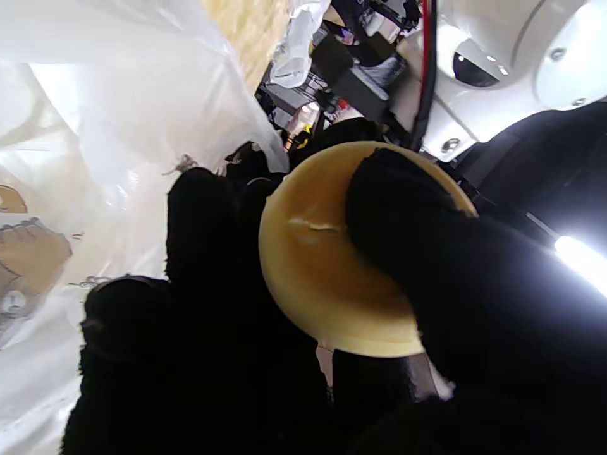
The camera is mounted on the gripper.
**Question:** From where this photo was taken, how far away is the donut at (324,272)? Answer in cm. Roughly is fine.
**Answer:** 9 centimeters

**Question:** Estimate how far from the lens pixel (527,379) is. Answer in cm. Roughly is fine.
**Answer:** 5 centimeters

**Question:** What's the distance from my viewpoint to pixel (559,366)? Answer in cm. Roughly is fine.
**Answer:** 5 centimeters

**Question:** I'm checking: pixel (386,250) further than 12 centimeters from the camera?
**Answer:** No

